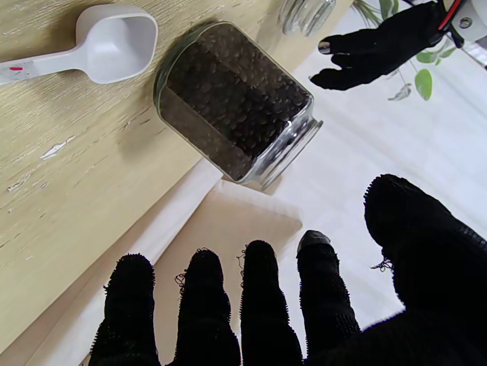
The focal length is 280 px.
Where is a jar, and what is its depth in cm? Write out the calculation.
Position in the image: (231, 100)
Endpoints: (171, 48), (294, 157)
Size in pixels = √((294 - 171)² + (157 - 48)²) = 164 px
Real size ≈ 14.2 cm
Depth = focal length × real size / size in pixels = 280 × 14.2 / 164 = 24.2 cm
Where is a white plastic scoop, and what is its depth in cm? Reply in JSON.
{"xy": [111, 55], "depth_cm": 15.9}
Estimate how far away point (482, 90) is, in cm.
101.5
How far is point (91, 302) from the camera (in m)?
0.489
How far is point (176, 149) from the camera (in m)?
0.442
